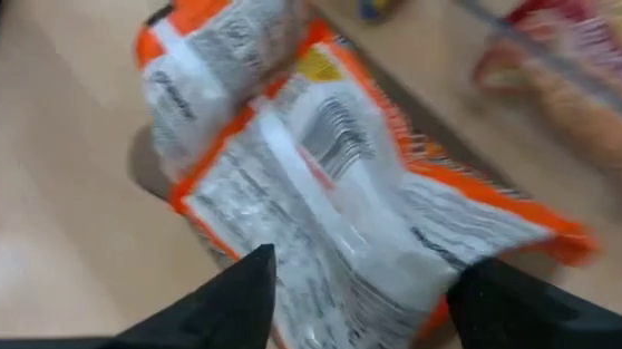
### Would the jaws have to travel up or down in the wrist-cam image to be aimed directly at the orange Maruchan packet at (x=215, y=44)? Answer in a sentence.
It has to go up to point at the orange Maruchan packet at (x=215, y=44).

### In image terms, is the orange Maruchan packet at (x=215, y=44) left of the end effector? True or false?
True

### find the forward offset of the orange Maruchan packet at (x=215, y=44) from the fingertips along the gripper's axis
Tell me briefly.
Approximately 6.3 centimetres.

